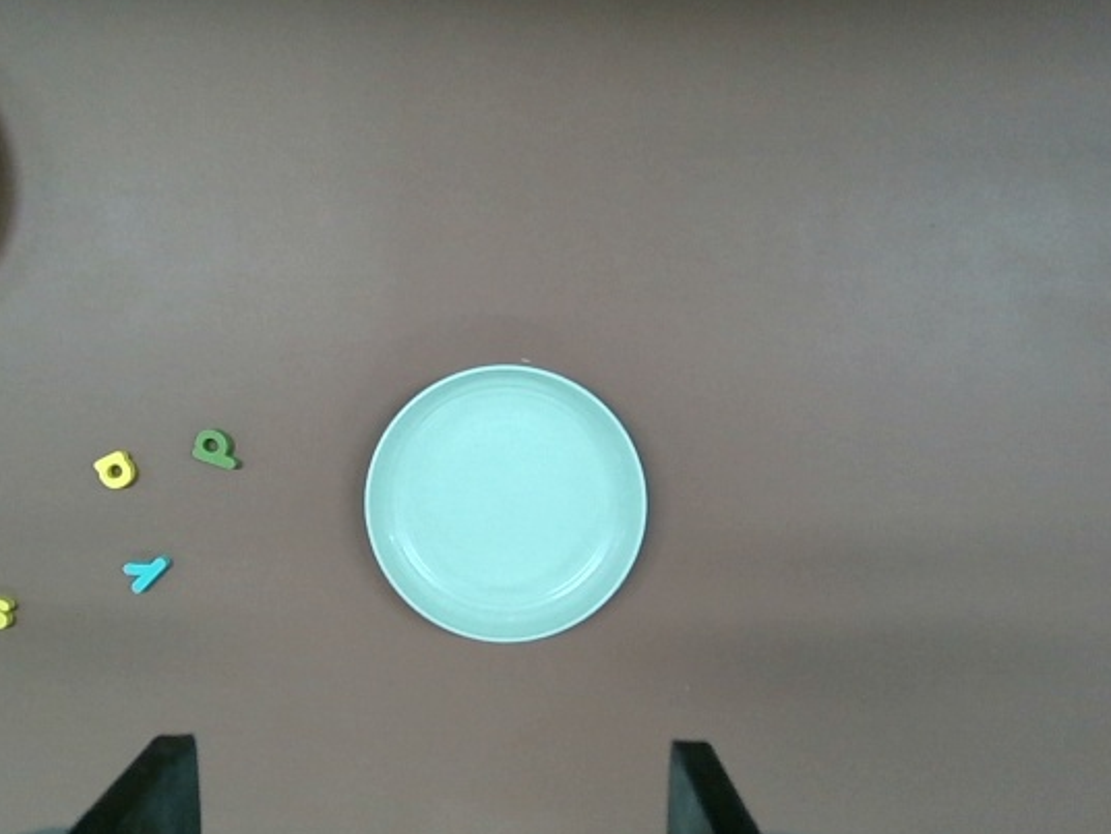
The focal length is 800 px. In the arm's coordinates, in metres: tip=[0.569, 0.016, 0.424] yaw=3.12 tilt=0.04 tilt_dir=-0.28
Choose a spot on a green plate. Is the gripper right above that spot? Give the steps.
Green plate: at (503, 493)
Where the gripper would land: (494, 487)
Gap right in the picture ≈ 0.007 m
Gap up in the picture ≈ -0.005 m
Picture right, in the arm's axes = (cos(yaw), sin(yaw)) = (cos(3.12), sin(3.12)) = (-1.000, 0.022)
Picture up, in the arm's axes = (-sin(yaw), cos(yaw)) = (-0.022, -1.000)
Move = gap right × picture right + gap up × picture up = 0.007 × (-1.000, 0.022) + (-0.005) × (-0.022, -1.000) = (-0.007, 0.005) m
Goal = tip + move = (0.569, 0.016) + (-0.007, 0.005) = (0.562, 0.021) m
Length of the move = √((-0.007)² + 0.005²) = 0.009 m
Lined up (within 0.02 m)? 0.009 < 0.02, so yes
